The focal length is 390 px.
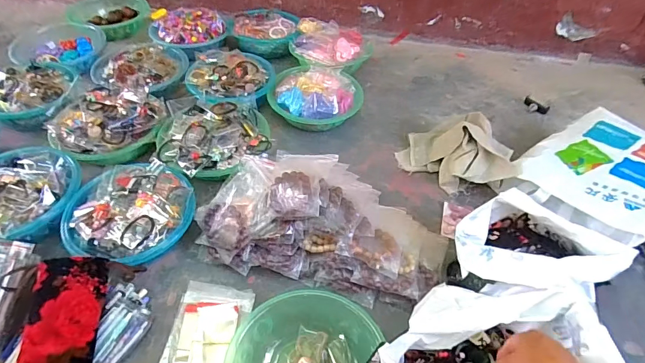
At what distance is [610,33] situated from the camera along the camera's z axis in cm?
126.2

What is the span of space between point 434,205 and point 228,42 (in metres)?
0.79

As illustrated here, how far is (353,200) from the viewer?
703 mm

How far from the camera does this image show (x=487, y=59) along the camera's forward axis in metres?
1.27

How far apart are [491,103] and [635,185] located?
1.522 ft

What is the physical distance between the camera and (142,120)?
854mm

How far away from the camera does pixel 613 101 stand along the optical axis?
47.68 inches

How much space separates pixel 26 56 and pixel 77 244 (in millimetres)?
718

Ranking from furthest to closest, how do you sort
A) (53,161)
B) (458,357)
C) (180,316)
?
(53,161)
(180,316)
(458,357)

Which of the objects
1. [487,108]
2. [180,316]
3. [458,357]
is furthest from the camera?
[487,108]

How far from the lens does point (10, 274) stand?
0.61m

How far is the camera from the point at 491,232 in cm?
70.4

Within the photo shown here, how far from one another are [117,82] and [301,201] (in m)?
0.60

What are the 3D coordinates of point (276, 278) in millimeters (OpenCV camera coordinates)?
(-85, 177, 704)

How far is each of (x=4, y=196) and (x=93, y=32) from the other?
635mm

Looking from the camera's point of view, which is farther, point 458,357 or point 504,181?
point 504,181

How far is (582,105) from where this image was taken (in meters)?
1.14

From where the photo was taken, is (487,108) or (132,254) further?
(487,108)

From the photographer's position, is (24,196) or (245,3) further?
(245,3)

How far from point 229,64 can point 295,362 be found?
0.74 meters

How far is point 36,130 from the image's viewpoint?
917 mm

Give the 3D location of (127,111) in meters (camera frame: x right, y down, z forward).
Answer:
(-0.427, -0.155, 0.850)

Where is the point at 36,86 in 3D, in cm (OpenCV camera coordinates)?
(-67.3, -22.4, 91.2)
